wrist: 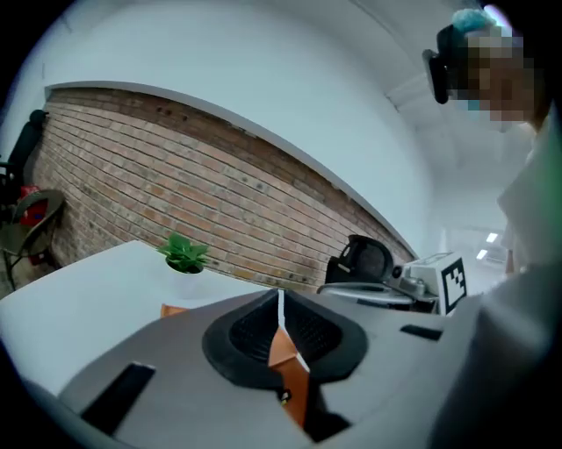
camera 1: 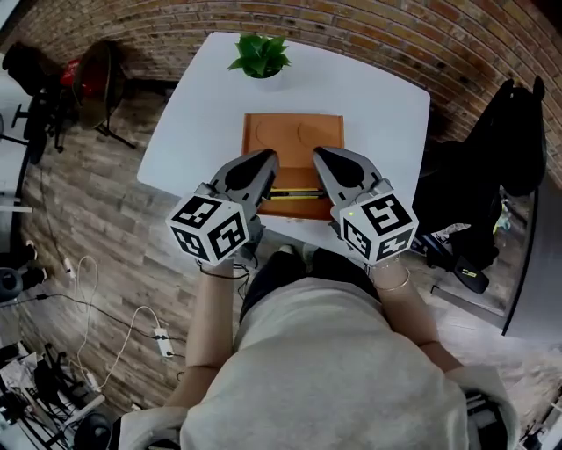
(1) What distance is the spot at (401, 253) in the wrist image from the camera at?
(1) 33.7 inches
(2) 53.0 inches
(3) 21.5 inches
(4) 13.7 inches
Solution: (2) 53.0 inches
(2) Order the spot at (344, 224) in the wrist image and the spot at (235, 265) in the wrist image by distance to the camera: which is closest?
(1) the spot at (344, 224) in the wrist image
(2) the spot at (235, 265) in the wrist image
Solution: (2) the spot at (235, 265) in the wrist image
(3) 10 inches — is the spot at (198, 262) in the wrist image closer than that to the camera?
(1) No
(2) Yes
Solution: (1) No
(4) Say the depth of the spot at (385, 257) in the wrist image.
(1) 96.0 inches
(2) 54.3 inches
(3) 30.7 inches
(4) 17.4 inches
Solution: (4) 17.4 inches
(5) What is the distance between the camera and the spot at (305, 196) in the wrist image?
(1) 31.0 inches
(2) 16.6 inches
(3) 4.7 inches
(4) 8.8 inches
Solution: (1) 31.0 inches
